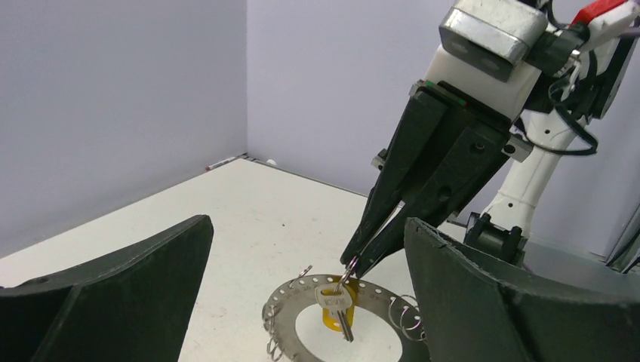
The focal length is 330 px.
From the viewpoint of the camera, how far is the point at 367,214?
0.22 meters

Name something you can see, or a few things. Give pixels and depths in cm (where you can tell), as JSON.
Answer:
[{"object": "small split ring", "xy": [351, 264]}, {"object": "keyring", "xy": [283, 317]}, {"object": "yellow-headed key", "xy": [337, 305], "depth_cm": 22.5}]

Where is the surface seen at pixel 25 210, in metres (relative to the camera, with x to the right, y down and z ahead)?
(-0.564, 0.048, 0.622)

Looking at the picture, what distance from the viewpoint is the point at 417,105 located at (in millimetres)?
193

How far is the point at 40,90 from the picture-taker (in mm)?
581

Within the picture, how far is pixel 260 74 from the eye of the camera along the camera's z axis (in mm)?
1021

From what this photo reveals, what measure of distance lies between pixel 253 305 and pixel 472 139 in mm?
445

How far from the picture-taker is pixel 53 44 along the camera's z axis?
0.58 meters

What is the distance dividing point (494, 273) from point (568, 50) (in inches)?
4.94

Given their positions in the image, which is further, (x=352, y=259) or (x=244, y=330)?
(x=244, y=330)

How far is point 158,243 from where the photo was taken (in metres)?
0.10

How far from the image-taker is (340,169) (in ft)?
3.25

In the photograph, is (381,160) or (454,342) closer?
(454,342)

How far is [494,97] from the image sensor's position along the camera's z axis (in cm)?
18.6

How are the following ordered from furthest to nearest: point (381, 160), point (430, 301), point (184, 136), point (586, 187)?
1. point (184, 136)
2. point (586, 187)
3. point (381, 160)
4. point (430, 301)

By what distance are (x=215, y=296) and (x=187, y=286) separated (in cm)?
45.1

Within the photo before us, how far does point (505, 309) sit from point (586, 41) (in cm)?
15.1

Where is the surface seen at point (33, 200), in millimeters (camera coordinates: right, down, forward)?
(-554, 31, 628)
